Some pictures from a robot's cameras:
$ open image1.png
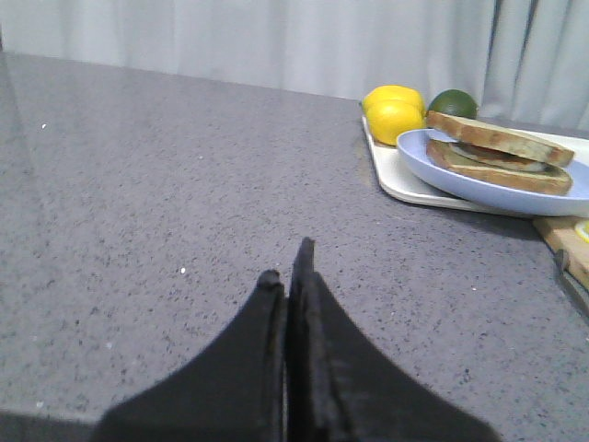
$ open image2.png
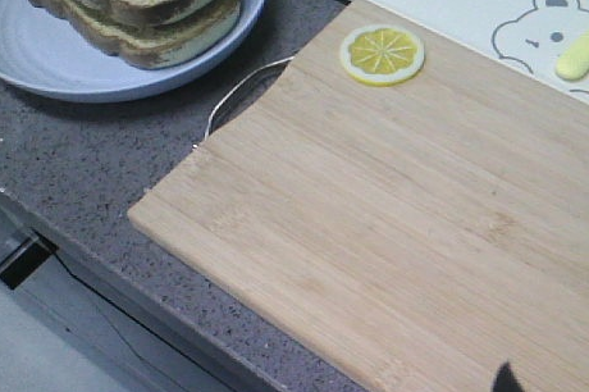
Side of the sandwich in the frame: left.
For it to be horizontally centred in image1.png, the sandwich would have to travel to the left.
